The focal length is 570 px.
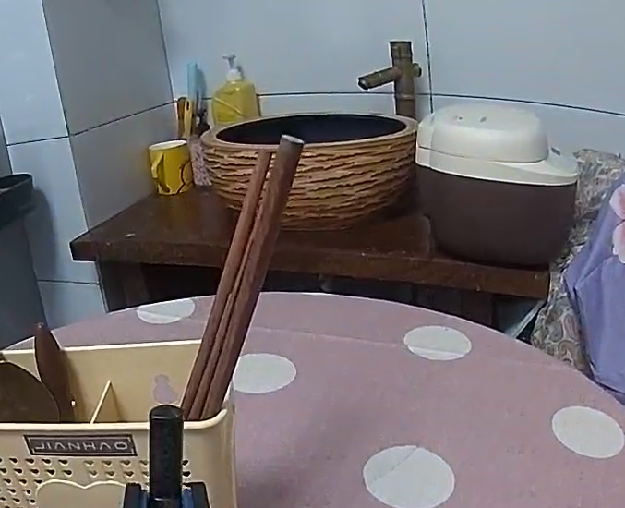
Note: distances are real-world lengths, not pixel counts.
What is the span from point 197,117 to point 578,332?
0.89 meters

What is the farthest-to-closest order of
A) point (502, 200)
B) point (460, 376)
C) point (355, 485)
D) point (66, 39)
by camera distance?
1. point (66, 39)
2. point (502, 200)
3. point (460, 376)
4. point (355, 485)

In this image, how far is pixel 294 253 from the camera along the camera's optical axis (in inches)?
32.94

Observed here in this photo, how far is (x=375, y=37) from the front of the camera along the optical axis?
113.4 centimetres

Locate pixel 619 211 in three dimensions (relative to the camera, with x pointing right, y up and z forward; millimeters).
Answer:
(443, 78, 725)

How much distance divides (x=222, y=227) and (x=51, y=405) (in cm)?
68.3

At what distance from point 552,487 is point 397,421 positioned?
144 millimetres

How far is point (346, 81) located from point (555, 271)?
24.71 inches

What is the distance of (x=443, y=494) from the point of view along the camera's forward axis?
0.38 metres

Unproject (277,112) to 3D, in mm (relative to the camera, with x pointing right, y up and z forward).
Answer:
(-67, 316, 1245)

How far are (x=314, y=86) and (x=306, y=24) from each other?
13.8 cm

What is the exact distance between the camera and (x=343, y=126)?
112.8cm

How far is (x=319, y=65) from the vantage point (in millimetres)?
1183

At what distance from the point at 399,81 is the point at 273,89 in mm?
297

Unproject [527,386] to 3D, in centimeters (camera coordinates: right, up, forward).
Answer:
(20.7, -11.3, 50.0)

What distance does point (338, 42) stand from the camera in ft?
3.79

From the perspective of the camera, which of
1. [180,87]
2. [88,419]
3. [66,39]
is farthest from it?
[180,87]

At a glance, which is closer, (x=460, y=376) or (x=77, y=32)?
(x=460, y=376)

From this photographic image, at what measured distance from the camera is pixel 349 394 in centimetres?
49.6

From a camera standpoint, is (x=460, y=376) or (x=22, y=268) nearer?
(x=460, y=376)

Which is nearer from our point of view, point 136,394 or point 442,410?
point 136,394

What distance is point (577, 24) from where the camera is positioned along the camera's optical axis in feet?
3.30

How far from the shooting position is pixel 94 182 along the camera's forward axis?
101.9cm
